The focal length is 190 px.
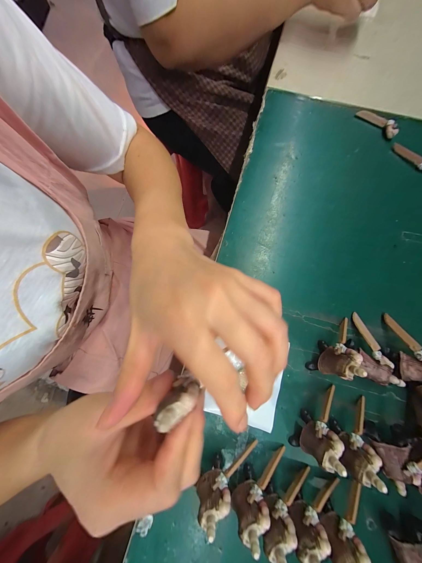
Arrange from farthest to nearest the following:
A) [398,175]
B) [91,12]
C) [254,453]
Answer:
[91,12] > [398,175] > [254,453]

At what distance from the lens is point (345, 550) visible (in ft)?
0.51

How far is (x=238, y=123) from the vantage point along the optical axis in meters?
0.51

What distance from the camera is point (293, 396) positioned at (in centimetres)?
21.2

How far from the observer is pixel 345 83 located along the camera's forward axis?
1.231 feet

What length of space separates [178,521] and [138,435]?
0.431 ft

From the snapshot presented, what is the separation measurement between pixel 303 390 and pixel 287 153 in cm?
32.4

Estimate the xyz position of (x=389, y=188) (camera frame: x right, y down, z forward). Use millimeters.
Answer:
(253, -133, 266)

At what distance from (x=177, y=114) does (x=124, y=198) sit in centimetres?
82.9

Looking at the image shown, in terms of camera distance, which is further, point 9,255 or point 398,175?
point 398,175

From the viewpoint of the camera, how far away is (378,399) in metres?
0.21

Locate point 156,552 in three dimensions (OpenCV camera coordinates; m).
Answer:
(-0.054, 0.270, 0.187)

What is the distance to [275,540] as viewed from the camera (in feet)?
0.50

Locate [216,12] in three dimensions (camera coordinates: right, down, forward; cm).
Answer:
(1.1, -55.2, 38.3)

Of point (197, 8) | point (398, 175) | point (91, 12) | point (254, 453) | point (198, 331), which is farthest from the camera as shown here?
point (91, 12)

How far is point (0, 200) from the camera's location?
0.457 ft

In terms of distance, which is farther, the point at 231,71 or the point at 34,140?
the point at 231,71

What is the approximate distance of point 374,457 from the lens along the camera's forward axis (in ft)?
0.53

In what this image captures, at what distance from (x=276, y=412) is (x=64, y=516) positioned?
1018 millimetres

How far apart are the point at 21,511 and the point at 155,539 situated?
1105 mm

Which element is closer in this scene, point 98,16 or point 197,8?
point 197,8

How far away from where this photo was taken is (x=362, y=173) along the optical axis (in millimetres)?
273

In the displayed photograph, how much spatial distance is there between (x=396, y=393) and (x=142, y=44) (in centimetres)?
85.5
